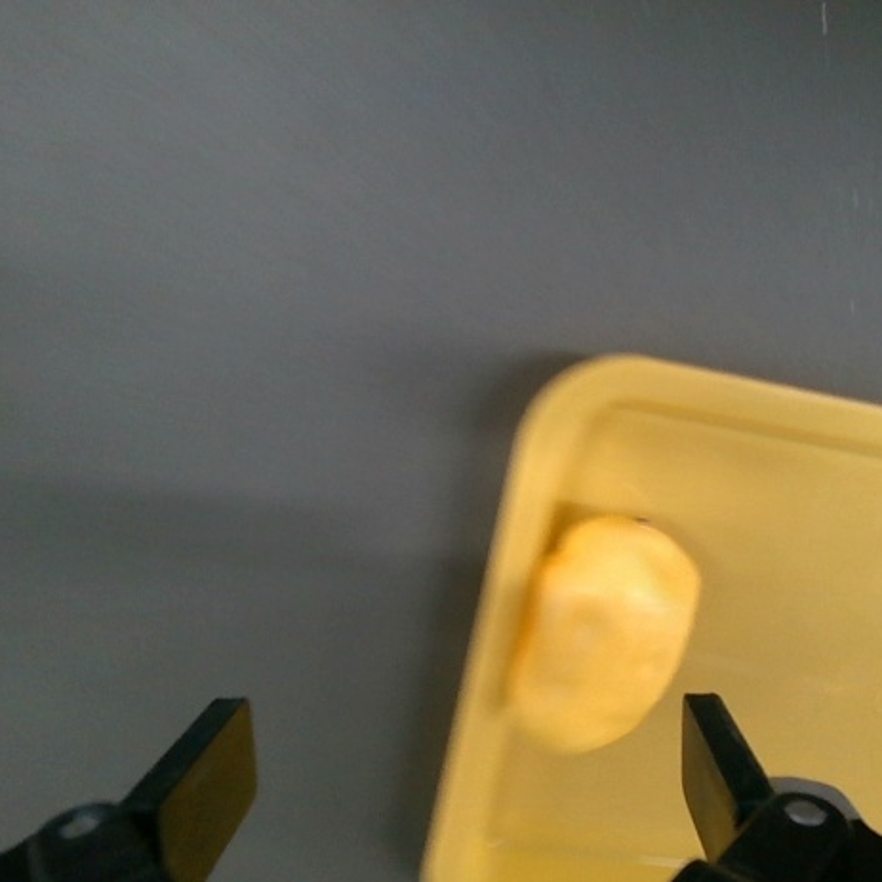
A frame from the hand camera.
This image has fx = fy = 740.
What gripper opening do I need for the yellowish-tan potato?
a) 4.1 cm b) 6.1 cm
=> b) 6.1 cm
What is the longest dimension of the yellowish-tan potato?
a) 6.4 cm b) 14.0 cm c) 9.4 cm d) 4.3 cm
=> c) 9.4 cm
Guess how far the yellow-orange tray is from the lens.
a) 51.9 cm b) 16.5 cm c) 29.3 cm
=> c) 29.3 cm
